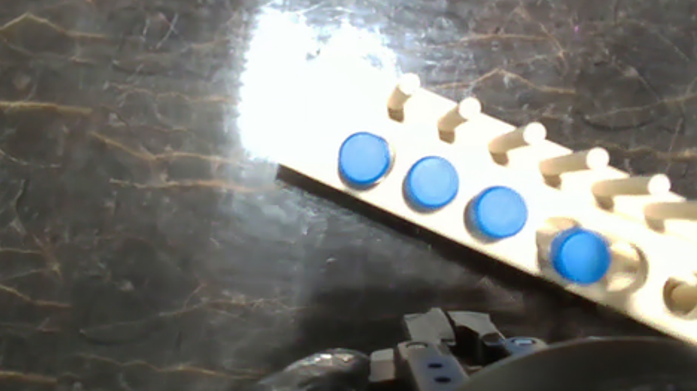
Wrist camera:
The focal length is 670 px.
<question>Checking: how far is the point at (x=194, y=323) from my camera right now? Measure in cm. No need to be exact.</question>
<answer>36</answer>
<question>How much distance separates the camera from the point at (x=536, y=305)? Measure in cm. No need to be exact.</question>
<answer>37</answer>
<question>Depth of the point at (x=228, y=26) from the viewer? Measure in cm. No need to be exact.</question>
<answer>36</answer>
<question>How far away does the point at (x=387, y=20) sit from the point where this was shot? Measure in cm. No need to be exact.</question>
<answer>37</answer>
